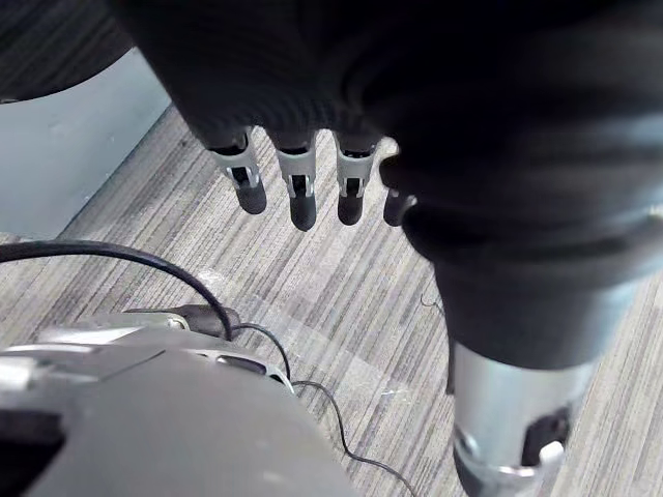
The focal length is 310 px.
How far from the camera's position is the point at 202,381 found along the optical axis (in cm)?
20.1

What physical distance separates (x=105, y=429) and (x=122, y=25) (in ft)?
0.531

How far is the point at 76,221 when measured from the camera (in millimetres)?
523

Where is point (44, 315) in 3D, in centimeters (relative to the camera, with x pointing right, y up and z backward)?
(-48.5, -9.3, -50.9)

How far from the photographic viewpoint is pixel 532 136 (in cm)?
5.1

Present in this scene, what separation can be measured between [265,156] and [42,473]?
0.559 metres

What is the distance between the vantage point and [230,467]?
13.6 cm

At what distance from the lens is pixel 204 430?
0.506 ft

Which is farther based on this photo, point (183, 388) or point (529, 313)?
point (183, 388)

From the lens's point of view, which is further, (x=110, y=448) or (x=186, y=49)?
(x=110, y=448)

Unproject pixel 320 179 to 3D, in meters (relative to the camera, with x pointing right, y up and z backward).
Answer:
(-0.040, 0.158, -0.626)

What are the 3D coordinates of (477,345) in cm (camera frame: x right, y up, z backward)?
(3.3, -2.1, -7.6)

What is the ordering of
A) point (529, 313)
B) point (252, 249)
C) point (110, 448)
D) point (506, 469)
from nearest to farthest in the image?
point (529, 313) → point (506, 469) → point (110, 448) → point (252, 249)

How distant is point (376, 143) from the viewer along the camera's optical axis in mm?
138

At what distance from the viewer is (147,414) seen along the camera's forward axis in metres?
0.155

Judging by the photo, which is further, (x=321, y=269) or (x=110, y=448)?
(x=321, y=269)

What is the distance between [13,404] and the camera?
0.158 m

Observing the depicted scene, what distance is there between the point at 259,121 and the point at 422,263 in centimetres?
61.9

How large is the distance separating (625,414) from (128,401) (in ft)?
3.651

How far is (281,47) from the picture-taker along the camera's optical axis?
0.063 metres

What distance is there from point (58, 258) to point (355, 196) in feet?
1.900

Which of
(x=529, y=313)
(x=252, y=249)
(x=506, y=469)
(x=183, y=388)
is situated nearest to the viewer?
(x=529, y=313)

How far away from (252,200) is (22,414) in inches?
6.16
